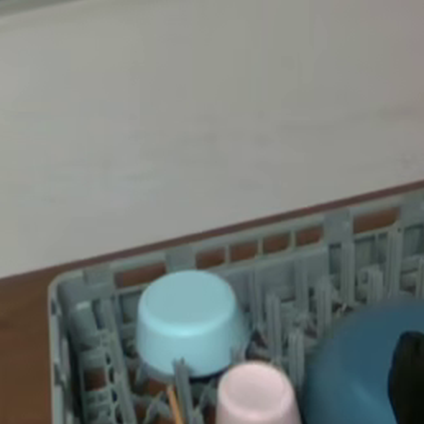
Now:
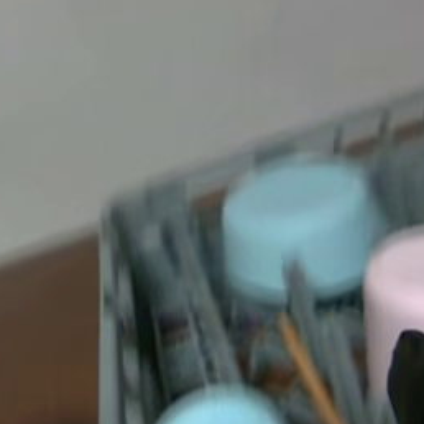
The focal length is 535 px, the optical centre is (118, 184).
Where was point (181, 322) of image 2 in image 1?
[99, 371]
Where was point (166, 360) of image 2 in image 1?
[87, 401]
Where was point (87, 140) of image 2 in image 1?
[37, 203]
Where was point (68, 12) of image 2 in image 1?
[34, 104]
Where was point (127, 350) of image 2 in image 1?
[67, 413]
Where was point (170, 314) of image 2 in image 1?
[91, 363]
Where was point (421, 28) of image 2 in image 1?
[302, 150]
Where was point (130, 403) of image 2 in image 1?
out of view
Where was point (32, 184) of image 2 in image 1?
out of view
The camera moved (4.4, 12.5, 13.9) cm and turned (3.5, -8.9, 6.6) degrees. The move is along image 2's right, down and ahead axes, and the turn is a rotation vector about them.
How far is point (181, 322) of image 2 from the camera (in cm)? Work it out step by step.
Match in image 1: (99, 371)
Lens distortion: small
With the camera's turn undone = (99, 371) rotated by (-3.5, 8.9, -6.6) degrees = (207, 407)
Parallax in y = 407 - 322 = 85 px
Pixels from centre = 407 - 184 = 223 px
Depth = (focal length * move down - pixels from centre * move ahead) / parallax = (535 * 12.5 - 223 * 13.9) / 85 = (6687.5 - 3099.7) / 85 = 3587.8 / 85 = 42.2 cm
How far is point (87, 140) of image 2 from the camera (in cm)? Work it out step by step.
Match in image 1: (37, 203)
Lens distortion: small
With the camera's turn undone = (37, 203) rotated by (-3.5, 8.9, -6.6) degrees = (125, 240)
Parallax in y = 240 - 140 = 100 px
Pixels from centre = 240 - 184 = 56 px
Depth = (focal length * move down - pixels from centre * move ahead) / parallax = (535 * 12.5 - 56 * 13.9) / 100 = (6687.5 - 778.4) / 100 = 5909.1 / 100 = 59.1 cm
